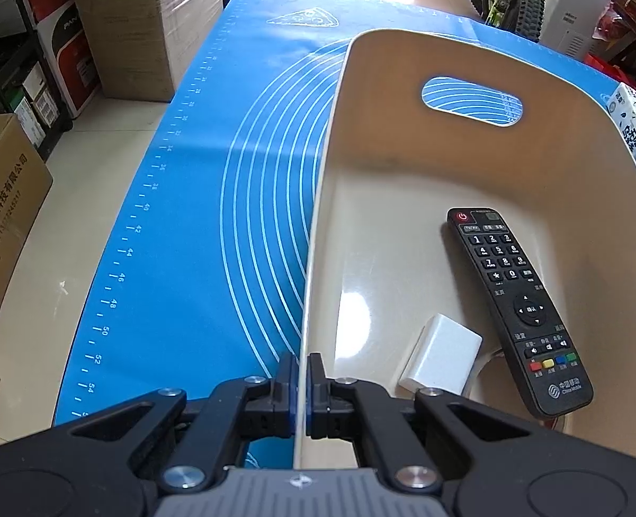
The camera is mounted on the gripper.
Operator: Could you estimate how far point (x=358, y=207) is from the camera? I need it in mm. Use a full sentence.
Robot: The distance from the camera to point (x=358, y=207) is 286 millimetres.
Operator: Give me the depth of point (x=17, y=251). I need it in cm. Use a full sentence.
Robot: From where the picture was taken, point (x=17, y=251) is about 69.2 centimetres away.
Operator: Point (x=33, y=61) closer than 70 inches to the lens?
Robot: yes
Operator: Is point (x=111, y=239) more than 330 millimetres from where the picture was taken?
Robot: no
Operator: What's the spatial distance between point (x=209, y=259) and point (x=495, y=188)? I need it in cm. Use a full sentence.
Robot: The direct distance between point (x=209, y=259) and point (x=495, y=188) works out to 23.4 centimetres.
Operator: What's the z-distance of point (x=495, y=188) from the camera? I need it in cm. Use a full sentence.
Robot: From the lens, point (x=495, y=188) is about 30.5 centimetres away.
